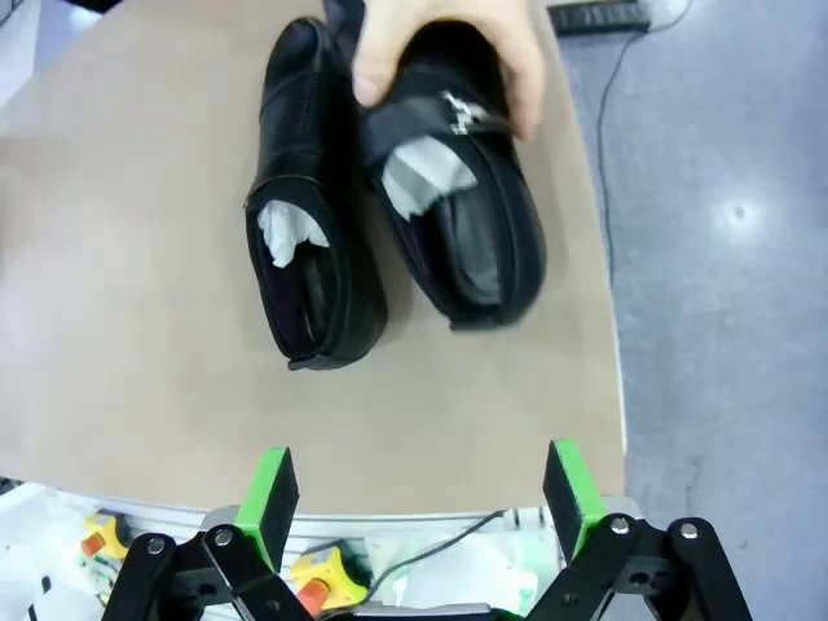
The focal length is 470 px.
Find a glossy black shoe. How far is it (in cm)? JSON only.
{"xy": [437, 149], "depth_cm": 24.0}
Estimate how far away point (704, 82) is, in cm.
100.9
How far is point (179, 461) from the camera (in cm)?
45.6
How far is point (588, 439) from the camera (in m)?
0.349
